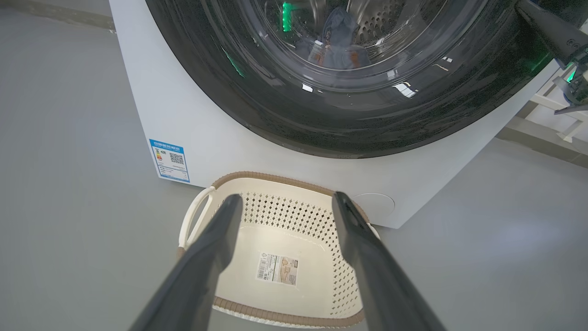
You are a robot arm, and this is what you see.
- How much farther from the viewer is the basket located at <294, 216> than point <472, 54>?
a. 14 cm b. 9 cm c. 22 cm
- c
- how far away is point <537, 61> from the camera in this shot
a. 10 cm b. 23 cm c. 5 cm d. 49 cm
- b
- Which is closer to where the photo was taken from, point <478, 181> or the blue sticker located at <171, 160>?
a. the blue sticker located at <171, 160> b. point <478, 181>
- a
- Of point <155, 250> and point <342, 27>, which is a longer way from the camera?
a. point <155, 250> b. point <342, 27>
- a
